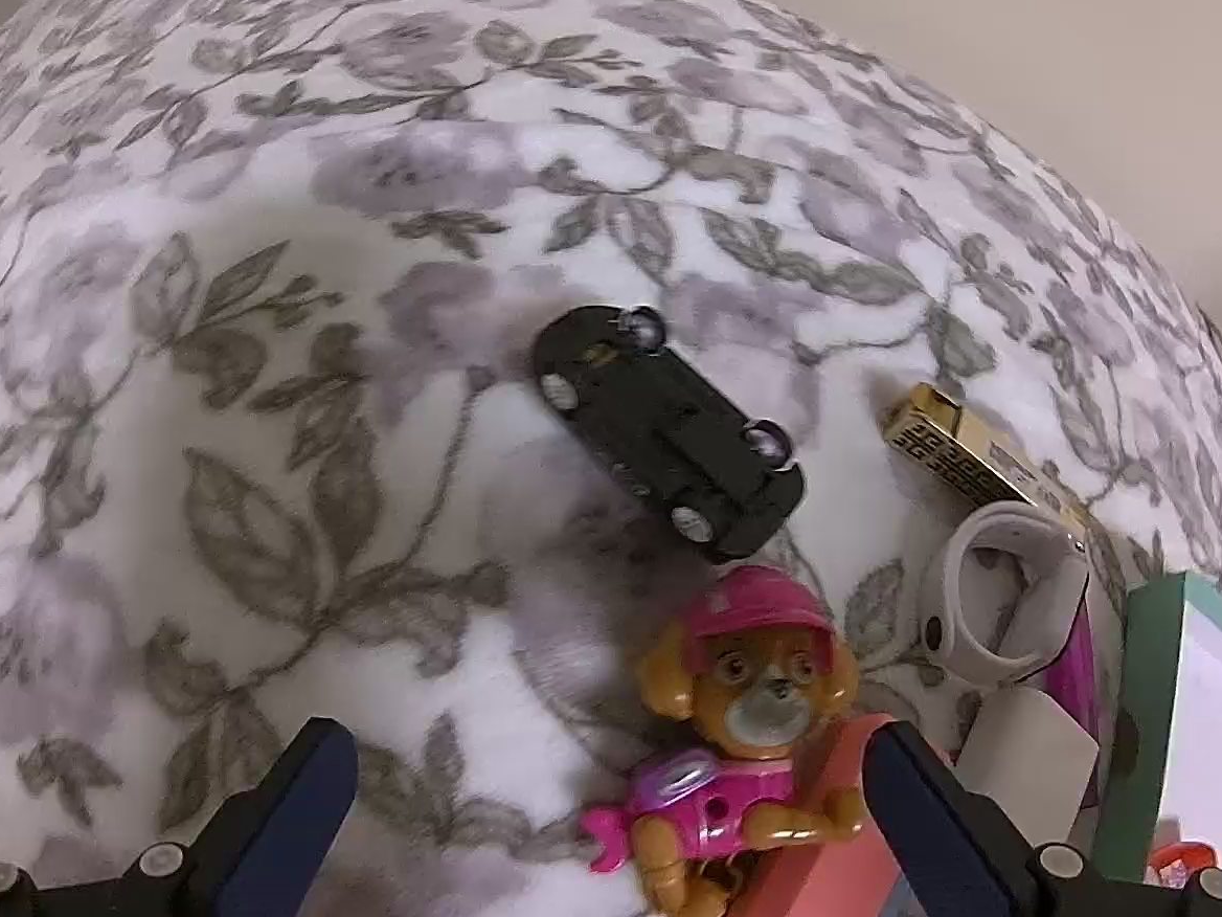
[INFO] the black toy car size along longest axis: 8 centimeters.
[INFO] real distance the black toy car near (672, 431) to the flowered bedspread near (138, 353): 16 centimeters.
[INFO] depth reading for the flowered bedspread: 15 centimeters.
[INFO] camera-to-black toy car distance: 15 centimeters.
